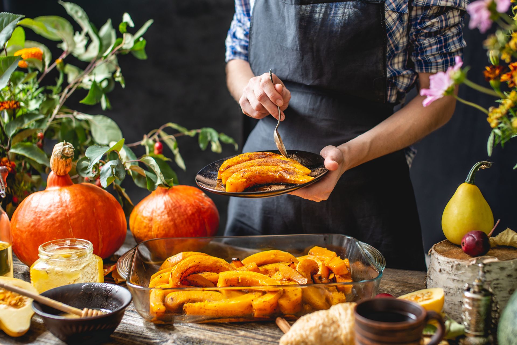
Operator: How long is the roasted pumpkin slice on plate at pixel column 265, row 163 from one end to the other?
Robot: 149 mm
Operator: Taking depth into account, what's the distance between the orange pumpkin at pixel column 66, row 213 and the metal spoon at pixel column 275, row 132?
Robot: 380 mm
Operator: Could you tell me how long the second orange pumpkin at pixel column 174, row 214 is in the real world?
Robot: 163 mm
Operator: Width of the orange pumpkin at pixel column 66, row 213 please.
Robot: 186 mm
